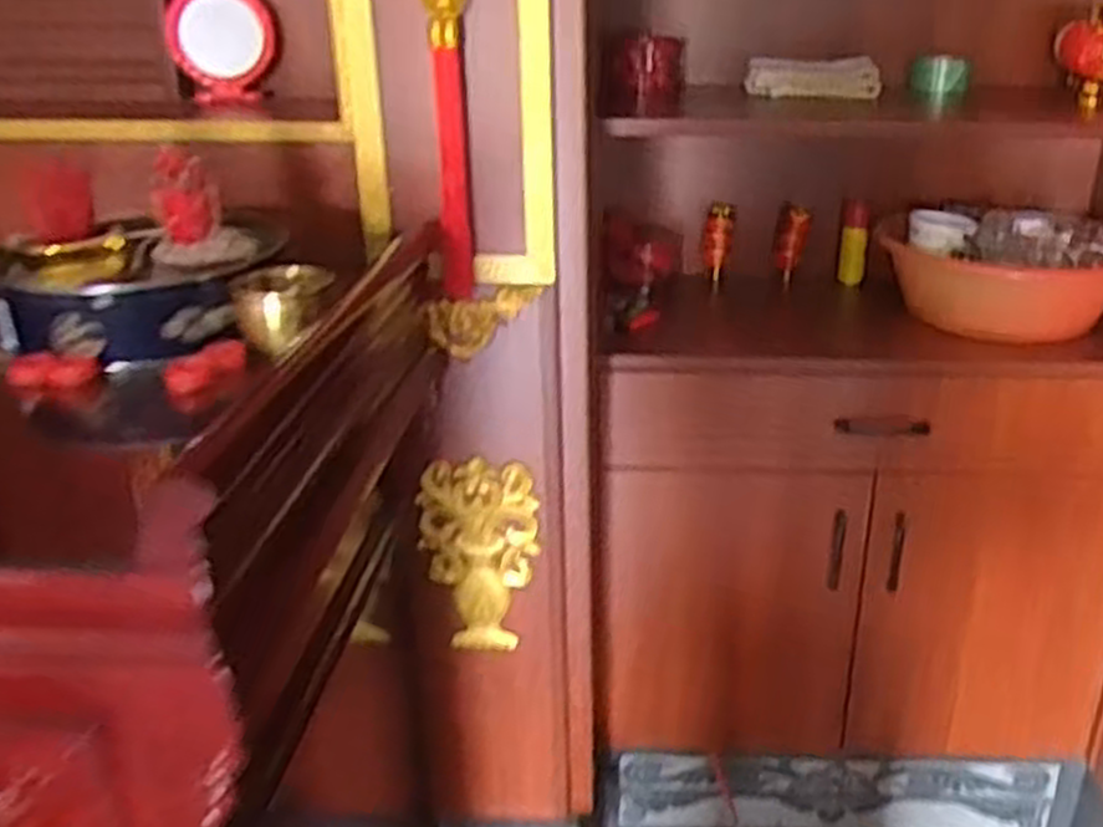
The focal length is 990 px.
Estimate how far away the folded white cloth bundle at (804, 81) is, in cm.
150.0
